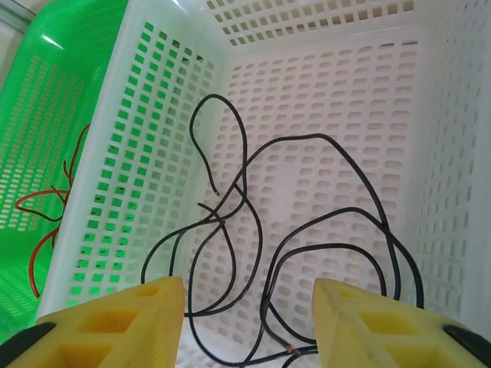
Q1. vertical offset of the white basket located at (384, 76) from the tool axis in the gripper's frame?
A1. 1.7 inches up

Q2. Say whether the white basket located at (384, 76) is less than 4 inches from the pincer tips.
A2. Nope

